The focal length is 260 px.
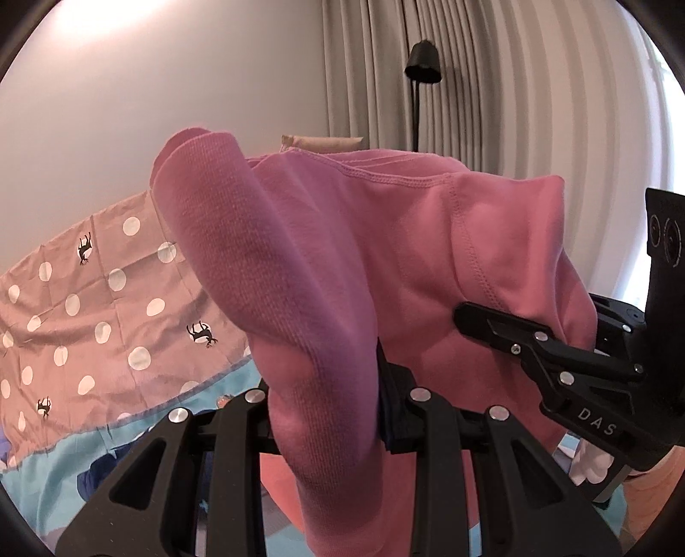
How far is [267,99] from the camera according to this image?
999mm

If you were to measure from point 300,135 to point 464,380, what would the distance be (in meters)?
1.321

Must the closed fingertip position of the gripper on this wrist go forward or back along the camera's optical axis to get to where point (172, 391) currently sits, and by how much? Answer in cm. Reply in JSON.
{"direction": "forward", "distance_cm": 35.4}

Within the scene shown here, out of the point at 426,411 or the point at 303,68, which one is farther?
the point at 303,68

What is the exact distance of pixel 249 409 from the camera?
0.233ft

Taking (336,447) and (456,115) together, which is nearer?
(336,447)

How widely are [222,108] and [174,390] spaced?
1076mm

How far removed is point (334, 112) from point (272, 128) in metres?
0.368

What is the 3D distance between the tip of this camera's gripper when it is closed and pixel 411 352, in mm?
42

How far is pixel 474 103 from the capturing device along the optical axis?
679 millimetres

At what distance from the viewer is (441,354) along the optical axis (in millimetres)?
140

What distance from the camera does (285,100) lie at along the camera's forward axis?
1.059 meters

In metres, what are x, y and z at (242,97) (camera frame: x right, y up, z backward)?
(-0.432, 0.811, -0.921)

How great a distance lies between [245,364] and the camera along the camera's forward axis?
0.595 metres

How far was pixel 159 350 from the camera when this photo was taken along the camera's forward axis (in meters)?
0.555

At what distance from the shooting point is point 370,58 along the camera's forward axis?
2.938ft

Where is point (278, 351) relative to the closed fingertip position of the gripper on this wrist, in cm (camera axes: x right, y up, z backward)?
(-1.6, 1.5, 6.1)

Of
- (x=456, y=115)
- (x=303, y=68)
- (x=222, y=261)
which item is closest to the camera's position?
(x=222, y=261)

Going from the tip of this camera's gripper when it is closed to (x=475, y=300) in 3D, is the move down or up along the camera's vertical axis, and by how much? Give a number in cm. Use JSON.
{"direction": "up", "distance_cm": 2.2}

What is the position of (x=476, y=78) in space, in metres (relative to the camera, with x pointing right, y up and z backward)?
(0.477, 0.696, -0.620)

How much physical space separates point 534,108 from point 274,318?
1016 mm

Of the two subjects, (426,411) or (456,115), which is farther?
(456,115)

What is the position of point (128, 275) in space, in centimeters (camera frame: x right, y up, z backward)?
(-67.2, 1.0, -64.2)

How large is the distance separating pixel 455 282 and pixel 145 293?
0.842 metres

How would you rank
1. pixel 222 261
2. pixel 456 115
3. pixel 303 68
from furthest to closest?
1. pixel 303 68
2. pixel 456 115
3. pixel 222 261

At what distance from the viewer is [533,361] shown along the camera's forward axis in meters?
0.093
